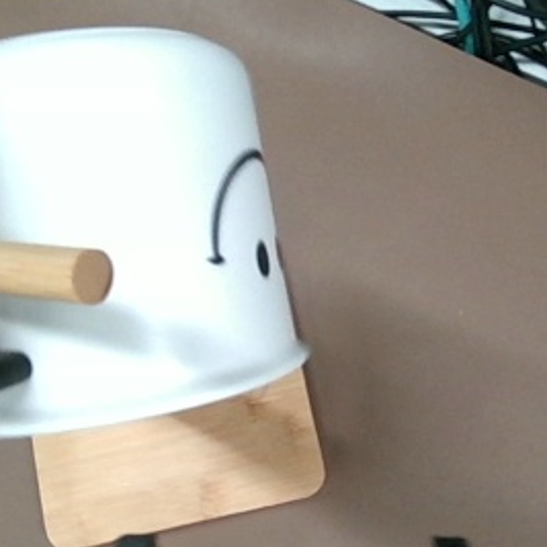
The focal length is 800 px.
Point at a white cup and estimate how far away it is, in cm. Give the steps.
Location: (113, 140)
Edges: (77, 32), (135, 419)
Size in pixels = √((135 - 77)² + (419 - 32)²) = 391 px
Real size ≈ 8.8 cm
Distance from the camera = focal length × real size / size in pixels = 800 × 8.8 / 391 = 18.0 cm
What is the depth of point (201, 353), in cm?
18.6
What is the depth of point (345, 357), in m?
0.47
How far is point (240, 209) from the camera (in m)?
0.20
